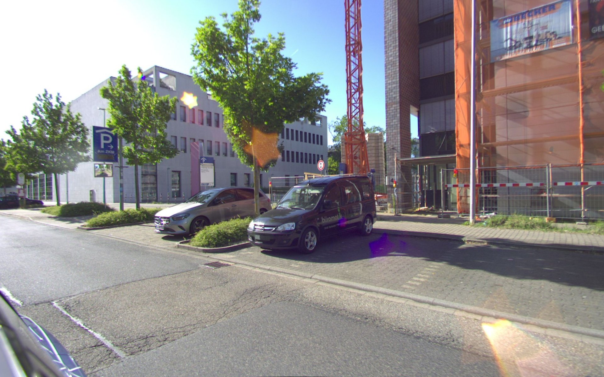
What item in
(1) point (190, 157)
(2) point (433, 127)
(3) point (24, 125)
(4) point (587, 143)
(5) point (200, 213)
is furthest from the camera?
(1) point (190, 157)

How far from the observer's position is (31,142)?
22344 millimetres

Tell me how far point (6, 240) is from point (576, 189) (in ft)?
65.2

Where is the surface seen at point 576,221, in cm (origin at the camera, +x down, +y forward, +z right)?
(113, 1073, 953)

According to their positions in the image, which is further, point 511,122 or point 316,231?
point 511,122

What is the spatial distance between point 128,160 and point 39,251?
7.36 metres

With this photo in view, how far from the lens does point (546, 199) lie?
12106 mm

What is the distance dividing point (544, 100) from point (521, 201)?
3880mm

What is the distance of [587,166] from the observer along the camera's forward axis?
11.3m

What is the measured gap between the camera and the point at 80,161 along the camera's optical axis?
2450 centimetres

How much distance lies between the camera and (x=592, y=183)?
10.2m

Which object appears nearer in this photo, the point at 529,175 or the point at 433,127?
the point at 529,175

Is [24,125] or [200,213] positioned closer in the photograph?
[200,213]

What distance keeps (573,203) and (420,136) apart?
310 inches

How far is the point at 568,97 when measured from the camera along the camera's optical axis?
11.6m

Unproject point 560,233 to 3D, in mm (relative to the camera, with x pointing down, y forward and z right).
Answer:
(1190, 8272, 6935)

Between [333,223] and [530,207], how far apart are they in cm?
947

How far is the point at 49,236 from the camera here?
11705mm

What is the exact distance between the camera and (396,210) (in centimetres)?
1417

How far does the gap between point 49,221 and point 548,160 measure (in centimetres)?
2496

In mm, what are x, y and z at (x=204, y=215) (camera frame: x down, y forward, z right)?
(897, 10125, -2996)

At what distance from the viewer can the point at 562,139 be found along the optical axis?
11671 mm

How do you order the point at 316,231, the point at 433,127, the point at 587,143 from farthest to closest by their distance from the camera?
1. the point at 433,127
2. the point at 587,143
3. the point at 316,231
